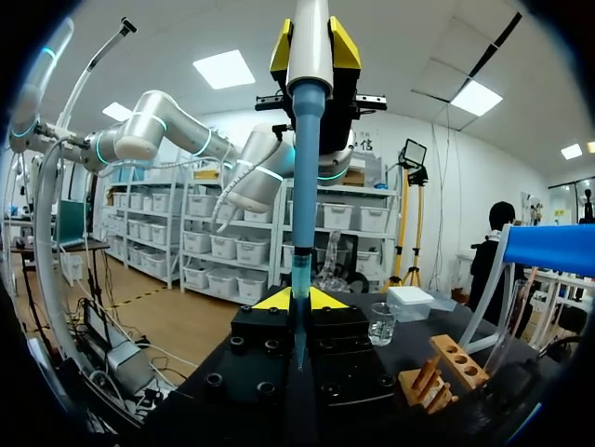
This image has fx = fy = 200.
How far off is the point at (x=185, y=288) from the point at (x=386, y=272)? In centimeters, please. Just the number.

240.5

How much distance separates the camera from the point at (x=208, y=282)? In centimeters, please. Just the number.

197.2

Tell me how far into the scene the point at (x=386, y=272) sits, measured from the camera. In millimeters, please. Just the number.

1925

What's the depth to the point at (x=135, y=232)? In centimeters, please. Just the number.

213.4

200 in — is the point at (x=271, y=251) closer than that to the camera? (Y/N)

Y

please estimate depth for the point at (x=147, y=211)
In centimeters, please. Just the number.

210.3

